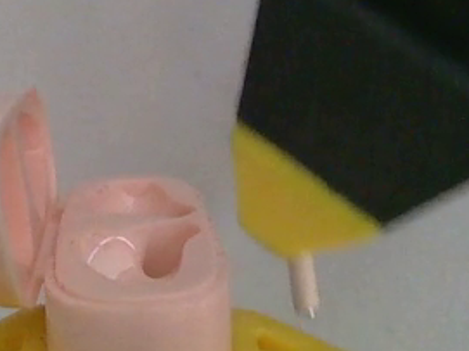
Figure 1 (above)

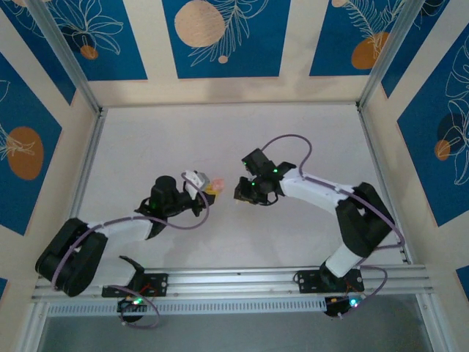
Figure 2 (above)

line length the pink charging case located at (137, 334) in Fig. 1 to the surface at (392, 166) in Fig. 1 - 77 millimetres
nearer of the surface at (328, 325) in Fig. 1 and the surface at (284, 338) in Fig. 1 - the surface at (284, 338) in Fig. 1
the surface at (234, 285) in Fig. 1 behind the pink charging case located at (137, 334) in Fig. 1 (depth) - 182 millimetres
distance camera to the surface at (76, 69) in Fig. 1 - 296 millimetres
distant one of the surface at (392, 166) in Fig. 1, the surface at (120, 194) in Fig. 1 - the surface at (392, 166) in Fig. 1
